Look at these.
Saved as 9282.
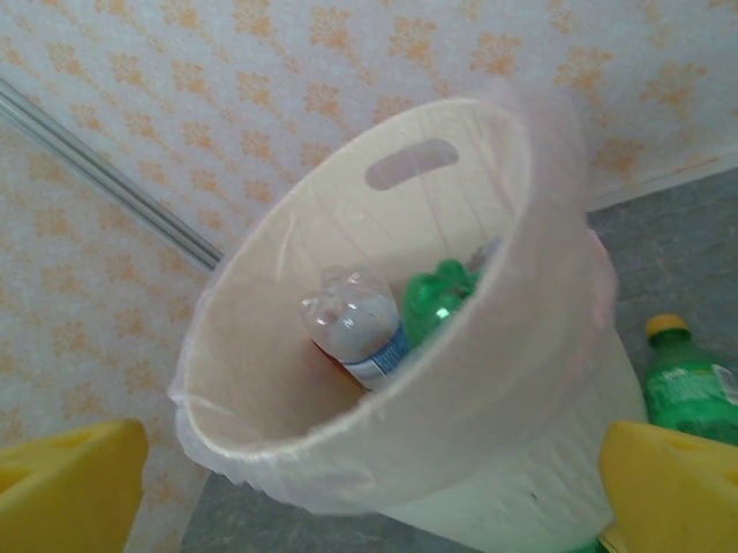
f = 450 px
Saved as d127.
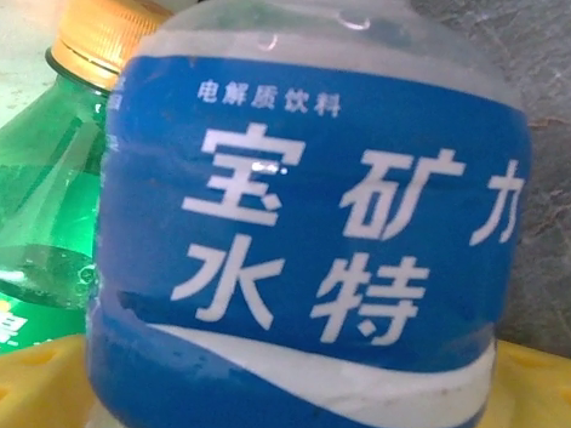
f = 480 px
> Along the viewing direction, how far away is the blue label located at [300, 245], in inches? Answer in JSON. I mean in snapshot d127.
{"estimate_in": 2.2}
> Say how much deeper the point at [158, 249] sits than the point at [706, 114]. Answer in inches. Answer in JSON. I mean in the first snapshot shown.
{"estimate_in": 13.7}
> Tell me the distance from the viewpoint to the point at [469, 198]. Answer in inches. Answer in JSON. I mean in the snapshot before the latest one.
{"estimate_in": 14.4}
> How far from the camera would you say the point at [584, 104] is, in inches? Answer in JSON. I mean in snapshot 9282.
{"estimate_in": 20.1}
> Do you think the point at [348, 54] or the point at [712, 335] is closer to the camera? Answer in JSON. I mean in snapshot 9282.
{"estimate": "point at [712, 335]"}
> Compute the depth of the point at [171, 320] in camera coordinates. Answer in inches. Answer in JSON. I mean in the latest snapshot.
{"estimate_in": 2.4}
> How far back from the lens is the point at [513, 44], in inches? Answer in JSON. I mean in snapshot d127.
{"estimate_in": 3.4}
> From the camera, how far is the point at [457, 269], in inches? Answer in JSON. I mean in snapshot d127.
{"estimate_in": 2.4}
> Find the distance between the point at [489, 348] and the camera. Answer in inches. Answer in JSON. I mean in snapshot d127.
{"estimate_in": 2.8}
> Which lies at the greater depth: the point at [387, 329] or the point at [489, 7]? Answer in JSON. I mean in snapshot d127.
{"estimate": "point at [489, 7]"}
